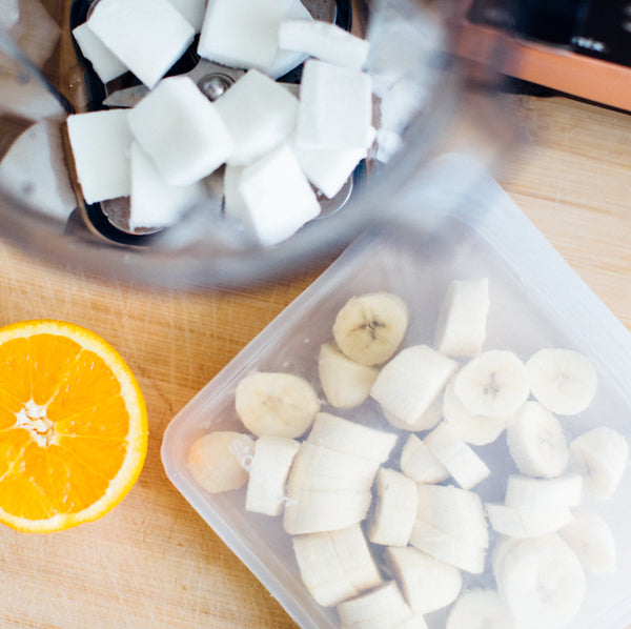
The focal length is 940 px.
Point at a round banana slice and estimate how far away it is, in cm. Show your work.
Location: (276, 404)
Edges: (235, 397), (318, 410)
Apparent span = sqrt((318 - 235)^2 + (410 - 397)^2) = 84 px
True span ≈ 3.0 cm
Distance from the camera = focal length * true span / apparent span = 940 * 3.0 / 84 = 33.6 cm
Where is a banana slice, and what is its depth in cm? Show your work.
Location: (351, 438)
Edges: (312, 427), (391, 448)
Apparent span = sqrt((391 - 312)^2 + (448 - 427)^2) = 82 px
True span ≈ 2.9 cm
Distance from the camera = focal length * true span / apparent span = 940 * 2.9 / 82 = 33.2 cm
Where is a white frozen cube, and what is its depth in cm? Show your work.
Location: (181, 130)
Edges: (154, 89), (208, 174)
Apparent span = sqrt((208 - 154)^2 + (174 - 89)^2) = 101 px
True span ≈ 3.4 cm
Distance from the camera = focal length * true span / apparent span = 940 * 3.4 / 101 = 31.6 cm
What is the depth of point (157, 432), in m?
0.348
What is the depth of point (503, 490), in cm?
33.6
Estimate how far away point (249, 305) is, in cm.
34.5
